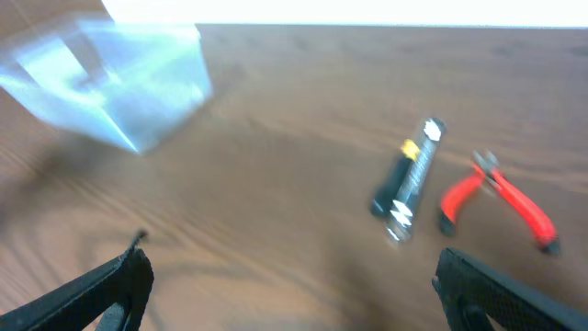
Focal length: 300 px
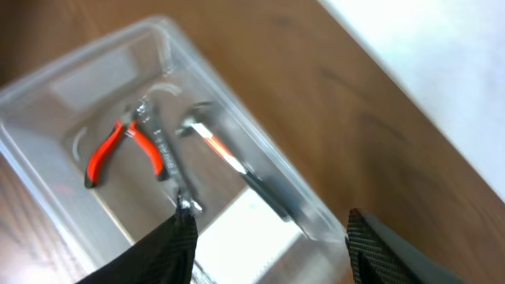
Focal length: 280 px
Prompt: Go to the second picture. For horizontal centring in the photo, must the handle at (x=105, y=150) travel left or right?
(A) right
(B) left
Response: (A) right

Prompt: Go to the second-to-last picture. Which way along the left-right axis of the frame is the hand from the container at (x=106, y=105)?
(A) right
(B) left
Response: (A) right

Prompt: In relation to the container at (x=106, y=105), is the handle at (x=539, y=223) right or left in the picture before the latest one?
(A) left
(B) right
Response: (B) right

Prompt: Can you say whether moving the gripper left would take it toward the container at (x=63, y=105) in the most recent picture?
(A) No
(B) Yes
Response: (B) Yes

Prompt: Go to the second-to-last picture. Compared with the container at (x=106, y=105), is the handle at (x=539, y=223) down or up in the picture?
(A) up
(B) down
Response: (B) down

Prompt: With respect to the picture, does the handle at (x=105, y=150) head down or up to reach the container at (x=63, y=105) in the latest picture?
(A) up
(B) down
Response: (A) up

